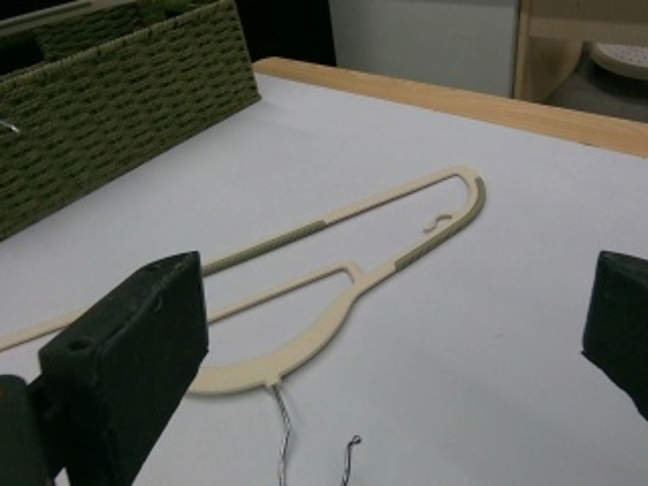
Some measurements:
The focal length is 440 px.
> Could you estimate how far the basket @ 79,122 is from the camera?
Around 433mm.
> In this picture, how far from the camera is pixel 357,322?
Around 272mm.
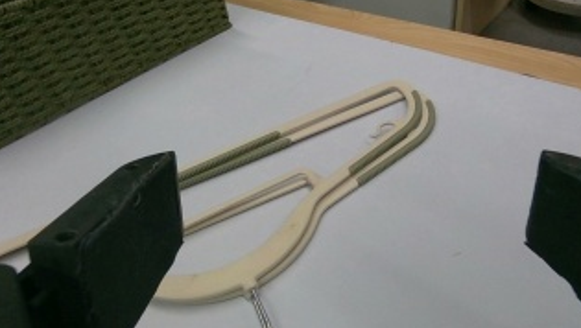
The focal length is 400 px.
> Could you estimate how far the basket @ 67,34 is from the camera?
Around 418mm.
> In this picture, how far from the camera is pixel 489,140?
Around 309mm.
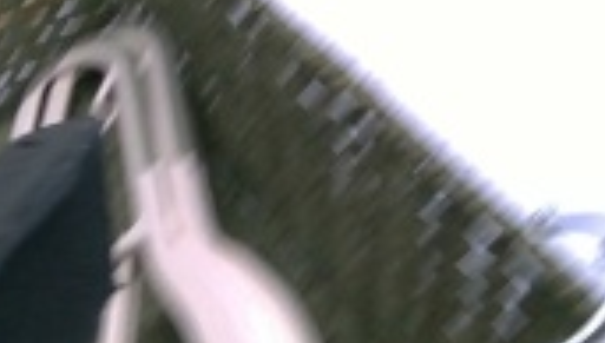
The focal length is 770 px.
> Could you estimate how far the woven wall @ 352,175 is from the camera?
Around 216mm.
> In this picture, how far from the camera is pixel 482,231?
Around 173mm.
